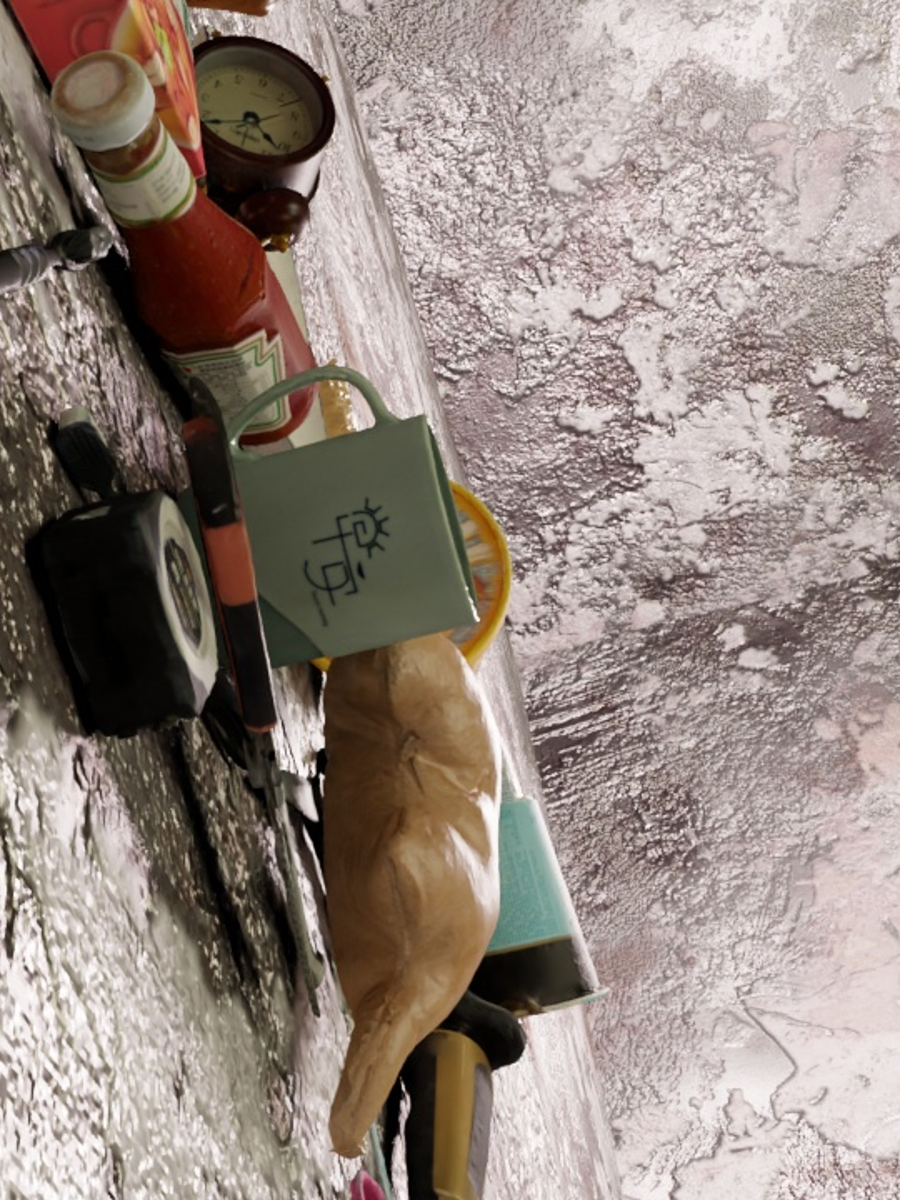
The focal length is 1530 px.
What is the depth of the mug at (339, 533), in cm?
59.9
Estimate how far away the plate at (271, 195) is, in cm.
81.4
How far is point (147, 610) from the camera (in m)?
0.526
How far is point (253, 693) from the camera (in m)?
0.525
